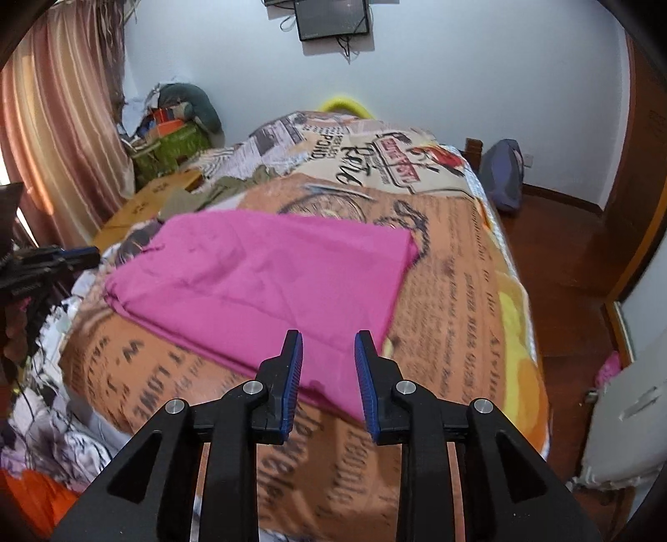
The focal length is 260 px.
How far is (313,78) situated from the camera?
121.4cm

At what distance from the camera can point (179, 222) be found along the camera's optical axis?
0.320 m

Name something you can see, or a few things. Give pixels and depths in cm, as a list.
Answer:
- pink pants (267,271): 26.1 cm

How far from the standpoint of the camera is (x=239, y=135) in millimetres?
1594

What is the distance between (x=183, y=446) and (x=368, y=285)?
9.33 inches

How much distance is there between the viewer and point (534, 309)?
2.612 ft

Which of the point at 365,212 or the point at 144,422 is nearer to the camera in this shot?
the point at 144,422

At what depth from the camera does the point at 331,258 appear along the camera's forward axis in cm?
28.9

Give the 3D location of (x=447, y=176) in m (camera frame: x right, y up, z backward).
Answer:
(0.250, 0.204, -0.458)

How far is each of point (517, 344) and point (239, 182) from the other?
0.686 meters

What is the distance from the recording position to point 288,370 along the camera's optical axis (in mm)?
88

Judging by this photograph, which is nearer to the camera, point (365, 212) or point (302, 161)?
point (365, 212)

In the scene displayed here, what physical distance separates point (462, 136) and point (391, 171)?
3.944ft

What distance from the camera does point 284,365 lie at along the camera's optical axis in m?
0.091

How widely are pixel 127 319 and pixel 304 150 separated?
632 millimetres

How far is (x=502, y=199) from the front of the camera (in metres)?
1.117

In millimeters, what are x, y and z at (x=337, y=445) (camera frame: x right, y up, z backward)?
(8, -111, -143)

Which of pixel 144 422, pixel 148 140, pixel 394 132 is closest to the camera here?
pixel 144 422
